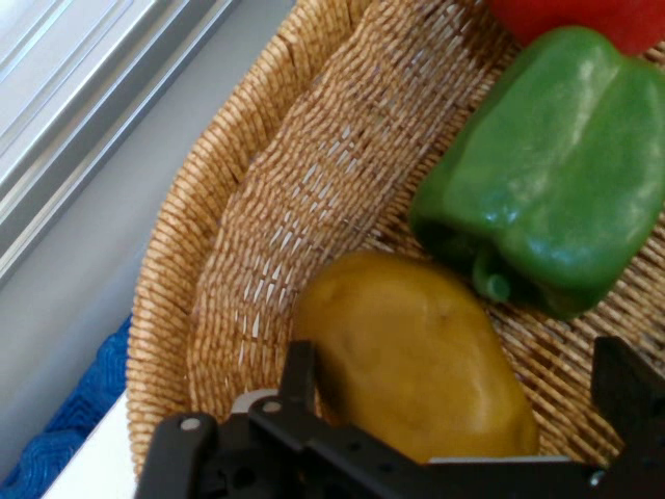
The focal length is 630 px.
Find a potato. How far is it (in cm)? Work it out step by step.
Pixel: (416, 355)
Opposite edges: (321, 398), (497, 334)
Size in pixels = √((497 − 321)² + (398 − 334)²) = 187 px
Actual size ≈ 5.6 cm
Distance = focal length × actual size / size in pixels = 630 × 5.6 / 187 = 18.9 cm
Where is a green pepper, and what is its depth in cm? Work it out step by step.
Pixel: (551, 177)
Opposite edges: (476, 288), (646, 62)
Size in pixels = √((646 − 476)² + (288 − 62)²) = 283 px
Actual size ≈ 8.3 cm
Distance = focal length × actual size / size in pixels = 630 × 8.3 / 283 = 18.5 cm
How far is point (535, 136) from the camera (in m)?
0.182
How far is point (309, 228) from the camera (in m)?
0.232
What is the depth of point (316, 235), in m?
0.233
